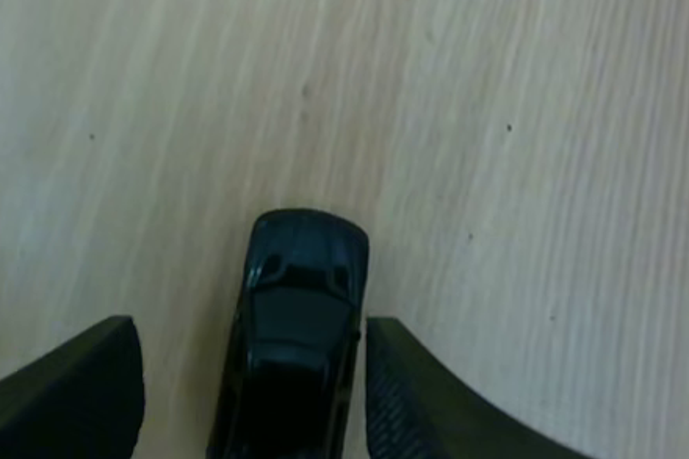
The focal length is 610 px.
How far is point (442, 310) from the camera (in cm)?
14.7
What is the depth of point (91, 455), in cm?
10.4
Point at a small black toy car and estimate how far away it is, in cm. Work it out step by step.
Location: (288, 406)
Opposite edges: (224, 366), (351, 385)
Size in pixels = √((351 − 224)² + (385 − 366)²) = 128 px
Real size ≈ 2.7 cm
Distance = focal length × real size / size in pixels = 610 × 2.7 / 128 = 12.9 cm
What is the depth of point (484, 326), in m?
0.147
